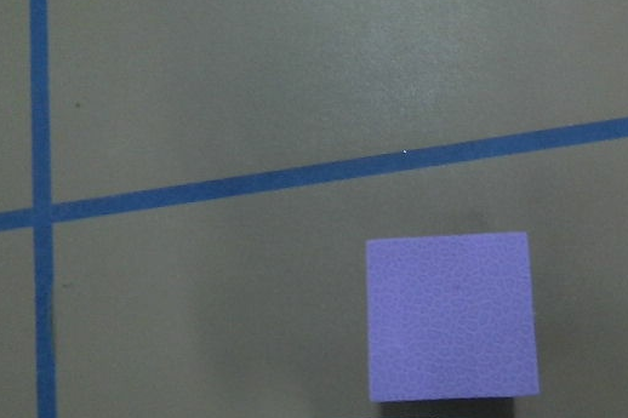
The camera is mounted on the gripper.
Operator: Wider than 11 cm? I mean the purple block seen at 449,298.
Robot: No.
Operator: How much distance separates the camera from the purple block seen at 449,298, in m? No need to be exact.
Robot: Roughly 0.20 m.
